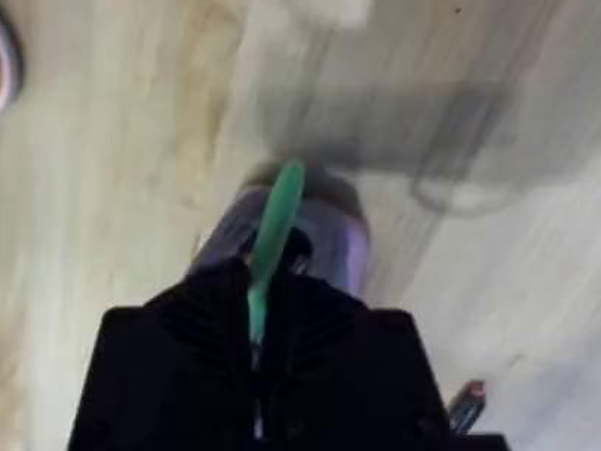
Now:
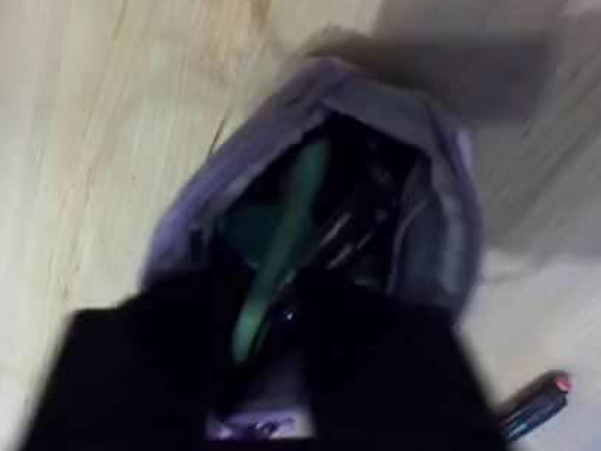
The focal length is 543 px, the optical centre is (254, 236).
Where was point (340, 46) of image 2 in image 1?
[266, 174]
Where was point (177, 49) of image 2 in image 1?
[158, 189]
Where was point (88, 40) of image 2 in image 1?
[96, 189]
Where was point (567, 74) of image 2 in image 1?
[413, 178]
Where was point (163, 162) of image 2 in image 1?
[162, 265]
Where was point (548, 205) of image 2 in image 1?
[428, 263]
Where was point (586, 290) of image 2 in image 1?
[473, 318]
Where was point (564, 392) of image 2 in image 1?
[479, 397]
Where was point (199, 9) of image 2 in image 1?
[169, 162]
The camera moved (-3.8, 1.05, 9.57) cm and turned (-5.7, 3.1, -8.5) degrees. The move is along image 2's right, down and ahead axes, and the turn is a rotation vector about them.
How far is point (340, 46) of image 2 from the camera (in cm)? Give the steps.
Match in image 1: (266, 174)
Lens distortion: small
Corrected for the turn = (266, 174) rotated by (5.7, -3.1, 8.5) degrees = (250, 119)
Disparity in x = 250 - 340 = -90 px
Pixels from centre = 250 - 254 = -4 px
Depth = (focal length × move right - pixels from centre × move ahead) / disparity = (543 × (-3.8) - (-4) × 9.57) / (-90) = (-2063.4 - (-38.28)) / (-90) = -2025.12 / (-90) = 22.5 cm
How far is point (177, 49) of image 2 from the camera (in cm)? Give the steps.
Match in image 1: (158, 189)
Lens distortion: small
Corrected for the turn = (158, 189) rotated by (5.7, -3.1, 8.5) degrees = (138, 117)
Disparity in y = 117 - 49 = 68 px
Pixels from centre = 117 - 236 = -119 px
Depth = (focal length × move down - pixels from centre × move ahead) / disparity = (543 × 1.05 - (-119) × 9.57) / 68 = (570.15 - (-1138.83)) / 68 = 1708.98 / 68 = 25.1 cm
